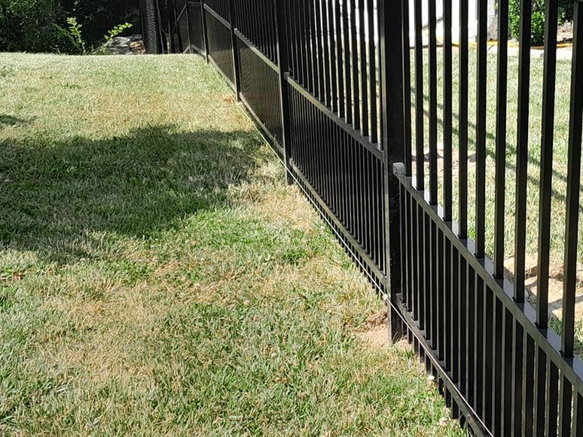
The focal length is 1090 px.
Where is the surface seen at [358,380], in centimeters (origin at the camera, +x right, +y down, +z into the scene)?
(25, 60, 405)

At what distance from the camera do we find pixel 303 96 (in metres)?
6.02

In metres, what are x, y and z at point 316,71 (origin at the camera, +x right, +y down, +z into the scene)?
(0.13, -0.77, 5.67)

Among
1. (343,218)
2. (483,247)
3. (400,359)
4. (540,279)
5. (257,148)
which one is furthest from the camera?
(257,148)

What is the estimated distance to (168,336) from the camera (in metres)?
4.51

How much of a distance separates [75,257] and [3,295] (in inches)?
20.2

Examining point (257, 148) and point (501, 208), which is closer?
point (501, 208)

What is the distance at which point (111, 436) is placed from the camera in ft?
12.4

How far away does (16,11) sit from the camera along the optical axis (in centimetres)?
2026

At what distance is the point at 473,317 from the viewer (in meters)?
3.50

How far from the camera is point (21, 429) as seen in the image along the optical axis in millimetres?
3877

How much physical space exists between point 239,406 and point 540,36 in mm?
6258

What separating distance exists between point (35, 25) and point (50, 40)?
1.24 ft

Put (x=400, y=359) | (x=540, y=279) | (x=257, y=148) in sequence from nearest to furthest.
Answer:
(x=540, y=279), (x=400, y=359), (x=257, y=148)

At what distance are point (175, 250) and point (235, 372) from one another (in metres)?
1.40

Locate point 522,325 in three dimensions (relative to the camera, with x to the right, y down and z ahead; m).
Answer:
(0.65, 0.30, 3.01)

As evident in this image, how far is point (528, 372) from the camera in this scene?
3.02 meters

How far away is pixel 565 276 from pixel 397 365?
5.35ft

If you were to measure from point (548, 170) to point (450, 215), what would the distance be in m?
1.03

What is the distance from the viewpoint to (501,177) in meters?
3.01

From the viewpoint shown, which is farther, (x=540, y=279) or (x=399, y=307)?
(x=399, y=307)

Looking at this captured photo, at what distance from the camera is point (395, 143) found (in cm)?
428

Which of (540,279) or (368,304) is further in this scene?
(368,304)
